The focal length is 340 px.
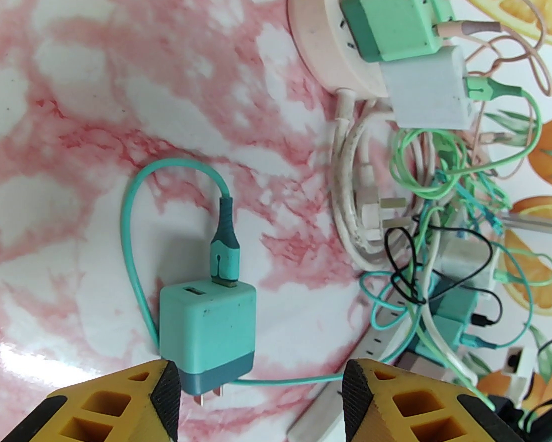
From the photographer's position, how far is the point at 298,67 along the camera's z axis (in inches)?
7.06

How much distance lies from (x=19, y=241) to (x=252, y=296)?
0.101m

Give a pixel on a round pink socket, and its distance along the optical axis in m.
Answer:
(319, 33), 0.159 m

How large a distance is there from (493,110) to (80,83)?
2.021 feet

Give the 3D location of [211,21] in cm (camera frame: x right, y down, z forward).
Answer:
(-3.0, -9.5, 13.8)

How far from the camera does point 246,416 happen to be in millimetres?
194

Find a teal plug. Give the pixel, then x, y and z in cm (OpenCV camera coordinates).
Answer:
(206, 325), at (-2.7, 4.2, 12.8)

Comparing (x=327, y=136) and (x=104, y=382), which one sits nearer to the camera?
(x=104, y=382)

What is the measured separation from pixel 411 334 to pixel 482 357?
67.5 centimetres

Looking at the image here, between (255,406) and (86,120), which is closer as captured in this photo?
(86,120)

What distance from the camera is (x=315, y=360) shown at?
0.233 metres

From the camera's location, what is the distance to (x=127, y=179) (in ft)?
0.413

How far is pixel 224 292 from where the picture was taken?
0.457ft

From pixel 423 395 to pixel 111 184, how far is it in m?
0.129

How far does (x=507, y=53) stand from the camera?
0.351 m

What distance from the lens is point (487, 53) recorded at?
37.6 cm

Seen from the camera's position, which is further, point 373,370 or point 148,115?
point 148,115

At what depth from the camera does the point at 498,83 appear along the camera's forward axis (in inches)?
5.79

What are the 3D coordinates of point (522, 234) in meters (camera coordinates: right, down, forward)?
(0.694, 0.045, 0.741)
